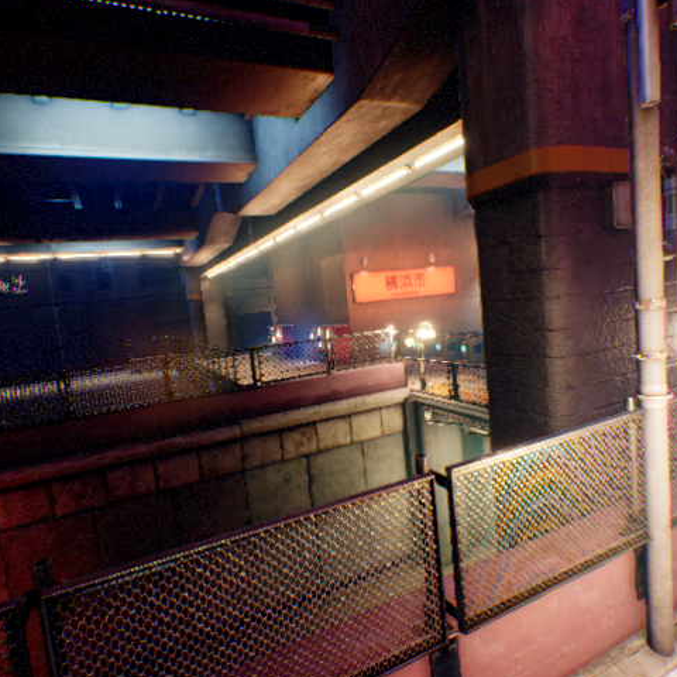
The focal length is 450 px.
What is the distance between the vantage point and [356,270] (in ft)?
78.7

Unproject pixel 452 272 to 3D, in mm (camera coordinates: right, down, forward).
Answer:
(6633, -3817, 26517)

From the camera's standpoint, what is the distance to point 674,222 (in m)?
6.43

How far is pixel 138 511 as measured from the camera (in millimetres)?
12088

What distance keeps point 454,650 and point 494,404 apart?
4.28 metres

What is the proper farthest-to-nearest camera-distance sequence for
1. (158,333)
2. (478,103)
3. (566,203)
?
(158,333)
(478,103)
(566,203)

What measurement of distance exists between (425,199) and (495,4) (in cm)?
2034

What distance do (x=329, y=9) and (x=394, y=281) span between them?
665 inches

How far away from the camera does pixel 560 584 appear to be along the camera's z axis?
3.46 m

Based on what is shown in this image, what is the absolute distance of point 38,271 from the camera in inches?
1512

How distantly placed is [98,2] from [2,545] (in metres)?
11.8

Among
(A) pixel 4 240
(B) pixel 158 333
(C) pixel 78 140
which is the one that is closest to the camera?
(C) pixel 78 140

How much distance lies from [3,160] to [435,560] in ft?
45.1

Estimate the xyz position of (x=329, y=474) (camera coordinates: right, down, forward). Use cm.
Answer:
(-30, 442, 1456)

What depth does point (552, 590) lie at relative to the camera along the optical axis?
374cm

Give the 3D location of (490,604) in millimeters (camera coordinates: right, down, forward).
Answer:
(1082, 1899, 3195)

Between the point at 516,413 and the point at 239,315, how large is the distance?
45019 millimetres

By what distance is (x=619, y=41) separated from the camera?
6121 millimetres

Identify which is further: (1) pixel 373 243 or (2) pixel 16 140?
(1) pixel 373 243

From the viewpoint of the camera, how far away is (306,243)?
2774cm

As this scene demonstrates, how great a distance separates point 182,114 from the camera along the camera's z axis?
12.7 meters

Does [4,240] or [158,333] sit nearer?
[4,240]

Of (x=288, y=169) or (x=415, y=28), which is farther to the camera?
(x=288, y=169)
